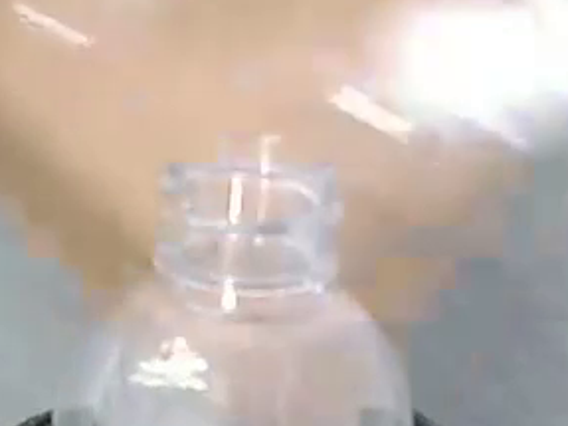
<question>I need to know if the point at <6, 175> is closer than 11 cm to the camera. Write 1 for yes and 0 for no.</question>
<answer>0</answer>
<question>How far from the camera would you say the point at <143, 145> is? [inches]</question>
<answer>about 10.9 in</answer>
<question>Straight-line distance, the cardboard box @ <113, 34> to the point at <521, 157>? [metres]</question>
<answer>about 0.143 m</answer>
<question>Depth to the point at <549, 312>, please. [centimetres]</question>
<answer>about 30.2 cm</answer>
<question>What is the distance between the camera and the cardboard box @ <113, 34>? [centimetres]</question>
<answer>about 28.2 cm</answer>
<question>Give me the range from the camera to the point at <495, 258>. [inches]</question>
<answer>about 11.8 in</answer>
